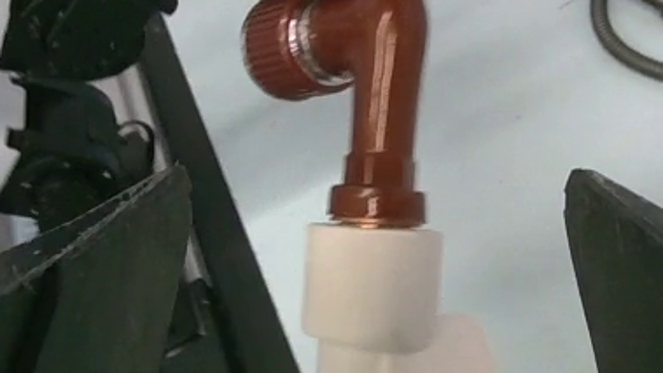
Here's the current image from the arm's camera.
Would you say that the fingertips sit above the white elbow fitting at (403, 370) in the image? Yes
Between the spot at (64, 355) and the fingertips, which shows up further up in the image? The fingertips
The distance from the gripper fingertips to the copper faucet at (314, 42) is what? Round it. 3 inches
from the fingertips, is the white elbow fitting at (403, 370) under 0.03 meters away No
